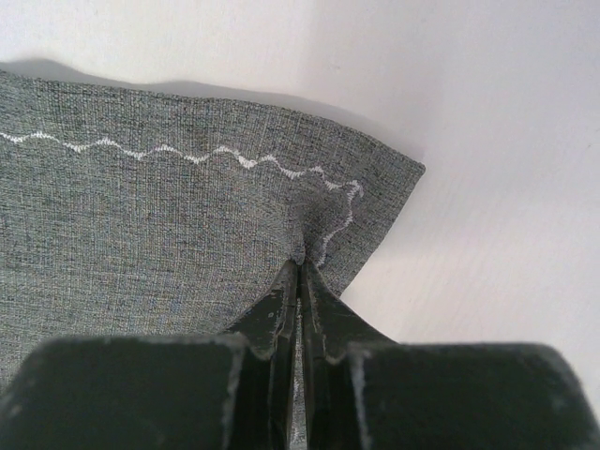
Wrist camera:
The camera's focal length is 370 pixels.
L/R of the grey cloth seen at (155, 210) w.r.t. gripper	left
TCP approach distance the grey cloth	1.0 centimeters
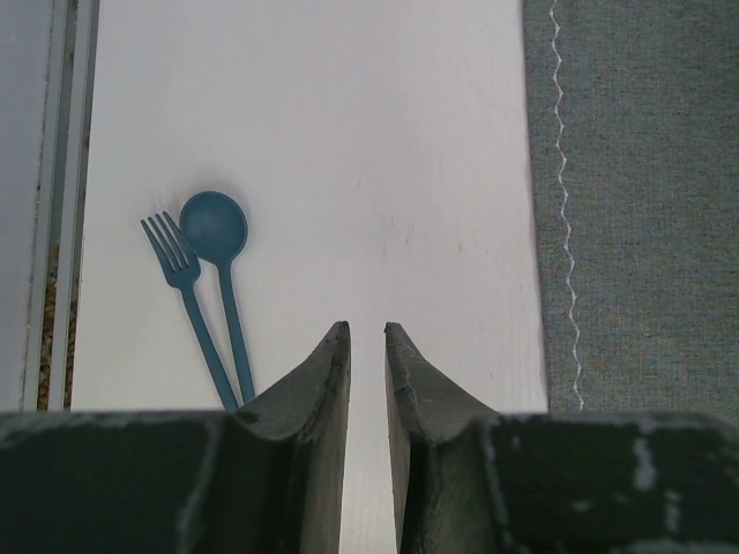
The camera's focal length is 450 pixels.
L/R of the blue spoon w.r.t. gripper	left
TCP approach distance the blue spoon	12.2 centimeters
